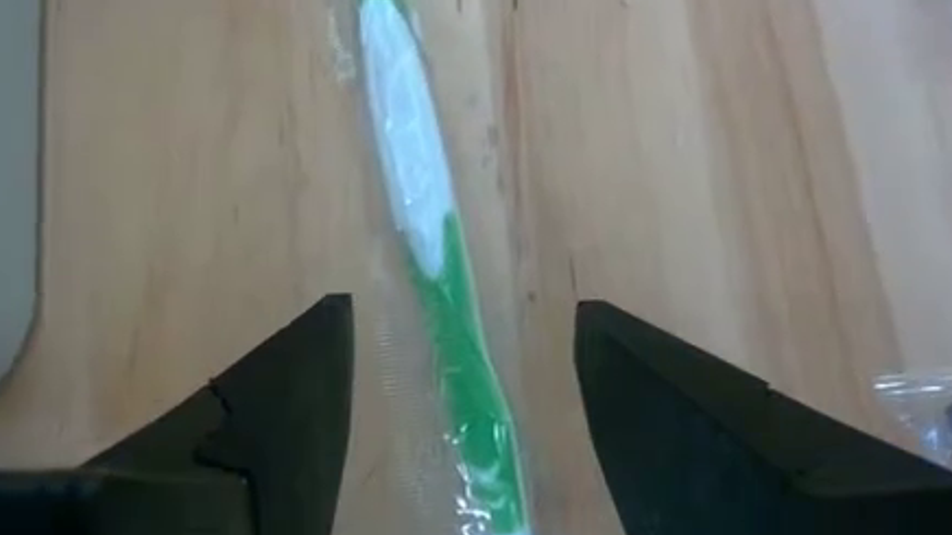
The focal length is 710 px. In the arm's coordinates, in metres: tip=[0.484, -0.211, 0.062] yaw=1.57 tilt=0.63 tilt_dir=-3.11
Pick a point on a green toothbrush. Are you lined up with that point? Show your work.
Green toothbrush: at (429, 274)
Going straight down, the gripper lands at: (456, 345)
Error right in the image ≈ -0.006 m
Error up in the image ≈ 0.014 m
Image right, in the arm's axes = (cos(yaw), sin(yaw)) = (cos(1.57), sin(1.57)) = (0.001, 1.000)
Image up, in the arm's axes = (-sin(yaw), cos(yaw)) = (-1.000, 0.001)
Move = error right × image right + error up × image up = -0.006 × (0.001, 1.000) + 0.014 × (-1.000, 0.001) = (-0.014, -0.006) m
Goal = tip + move = (0.484, -0.211) + (-0.014, -0.006) = (0.470, -0.217) m
Distance to move = √((-0.014)² + (-0.006)²) = 0.015 m
Lined up (within 0.02 m)? 0.015 < 0.02, so yes
